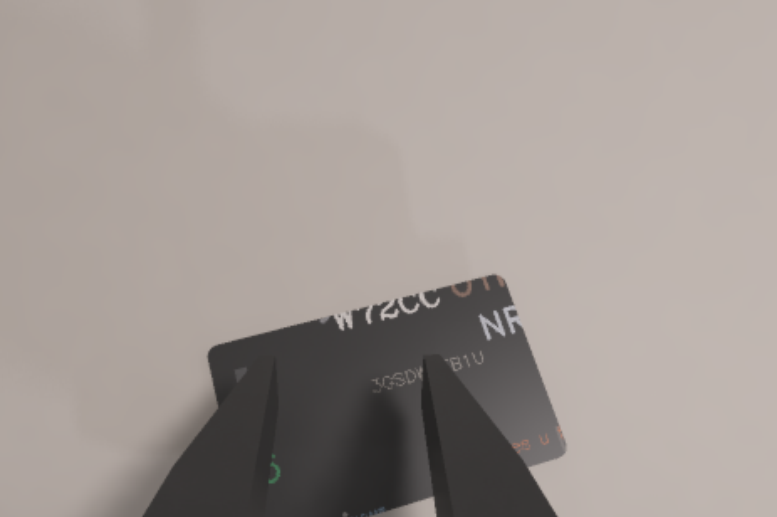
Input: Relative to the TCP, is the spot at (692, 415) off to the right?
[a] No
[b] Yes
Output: [b] Yes
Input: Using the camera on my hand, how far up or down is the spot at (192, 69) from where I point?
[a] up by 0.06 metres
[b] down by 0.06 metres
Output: [a] up by 0.06 metres
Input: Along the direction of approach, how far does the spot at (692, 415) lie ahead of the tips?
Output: 0.01 metres
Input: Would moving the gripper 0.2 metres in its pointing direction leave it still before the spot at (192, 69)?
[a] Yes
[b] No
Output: [b] No
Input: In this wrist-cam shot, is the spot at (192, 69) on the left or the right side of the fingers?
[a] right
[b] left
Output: [b] left
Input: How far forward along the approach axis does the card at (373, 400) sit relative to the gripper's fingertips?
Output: 0.01 metres
